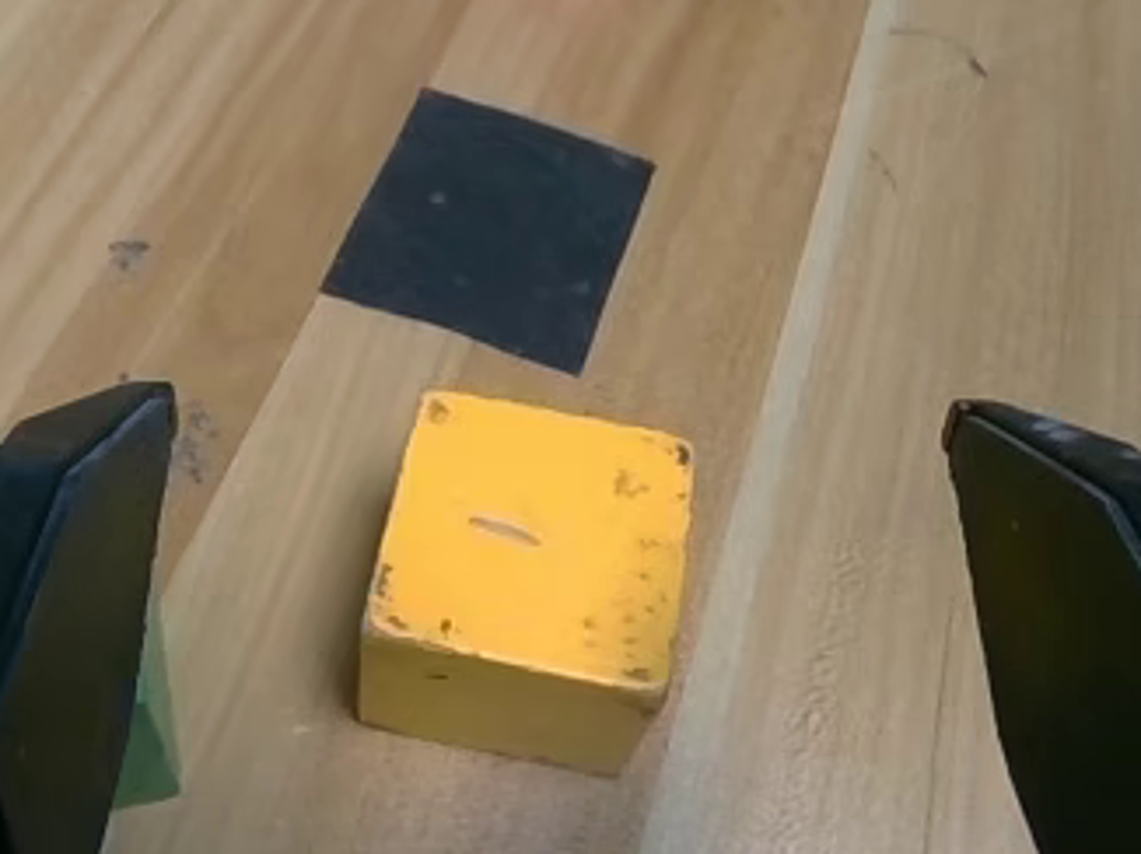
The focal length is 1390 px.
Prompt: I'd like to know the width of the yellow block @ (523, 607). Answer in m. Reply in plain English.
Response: Measured across, the yellow block @ (523, 607) comes to 0.038m.

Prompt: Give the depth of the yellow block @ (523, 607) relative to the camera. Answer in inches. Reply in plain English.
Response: The yellow block @ (523, 607) sits 6.8in from the camera.

